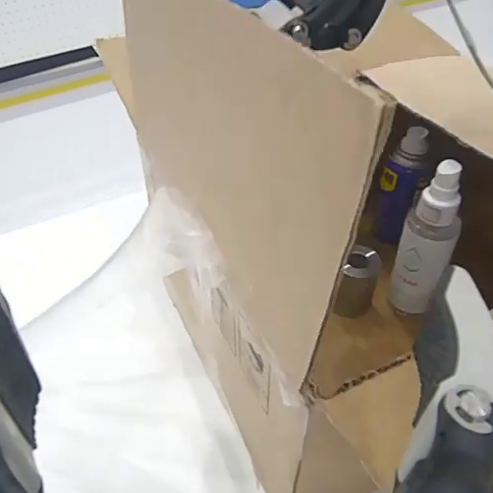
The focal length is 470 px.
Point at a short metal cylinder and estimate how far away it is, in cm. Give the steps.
Pixel: (360, 282)
Edge pixels: (346, 317), (368, 248)
Span in pixels = √((368 - 346)² + (317 - 248)²) = 72 px
Actual span ≈ 6.1 cm
Distance from the camera = focal length × actual span / span in pixels = 470 × 6.1 / 72 = 39.8 cm
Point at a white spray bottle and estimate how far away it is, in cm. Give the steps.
Pixel: (429, 240)
Edge pixels: (403, 228), (455, 246)
Span in pixels = √((455 - 403)² + (246 - 228)²) = 55 px
Actual span ≈ 3.8 cm
Distance from the camera = focal length × actual span / span in pixels = 470 × 3.8 / 55 = 32.5 cm
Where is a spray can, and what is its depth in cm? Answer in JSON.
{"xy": [405, 171], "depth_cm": 40.3}
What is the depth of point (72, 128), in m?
2.014
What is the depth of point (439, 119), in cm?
32.6
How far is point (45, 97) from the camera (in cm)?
225.3
